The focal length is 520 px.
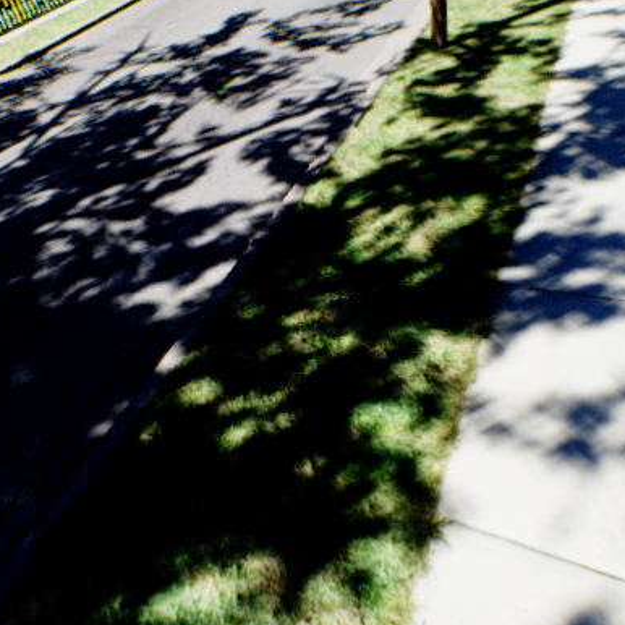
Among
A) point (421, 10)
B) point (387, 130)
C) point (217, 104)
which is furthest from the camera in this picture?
point (421, 10)

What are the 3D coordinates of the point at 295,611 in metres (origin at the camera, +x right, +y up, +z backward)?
(-0.09, -1.38, -2.43)

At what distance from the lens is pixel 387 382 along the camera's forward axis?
3256 millimetres

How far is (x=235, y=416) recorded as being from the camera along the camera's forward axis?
129 inches

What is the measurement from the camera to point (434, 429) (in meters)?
2.97

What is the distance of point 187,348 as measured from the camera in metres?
3.78

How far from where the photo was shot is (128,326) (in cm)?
426

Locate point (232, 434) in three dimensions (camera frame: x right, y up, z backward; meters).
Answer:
(-0.50, -0.74, -3.18)

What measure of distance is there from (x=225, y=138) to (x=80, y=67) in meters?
5.87

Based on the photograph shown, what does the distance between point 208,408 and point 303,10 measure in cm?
943

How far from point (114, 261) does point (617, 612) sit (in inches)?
180

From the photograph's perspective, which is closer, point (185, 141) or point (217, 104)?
point (185, 141)

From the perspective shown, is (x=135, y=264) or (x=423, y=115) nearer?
(x=135, y=264)

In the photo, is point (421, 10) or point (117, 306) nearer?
point (117, 306)

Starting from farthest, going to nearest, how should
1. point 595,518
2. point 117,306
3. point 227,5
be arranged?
point 227,5 > point 117,306 > point 595,518

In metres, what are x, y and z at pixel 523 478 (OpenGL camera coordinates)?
(1.07, -0.84, -2.70)

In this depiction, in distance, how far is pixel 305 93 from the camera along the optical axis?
7.12m

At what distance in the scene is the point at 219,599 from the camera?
2513 mm

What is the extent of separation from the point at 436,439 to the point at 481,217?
211 cm

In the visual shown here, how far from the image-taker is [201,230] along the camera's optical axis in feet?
16.7

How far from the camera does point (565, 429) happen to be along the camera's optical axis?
2.85 m

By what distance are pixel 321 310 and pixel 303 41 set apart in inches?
265

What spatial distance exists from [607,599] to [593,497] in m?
0.46
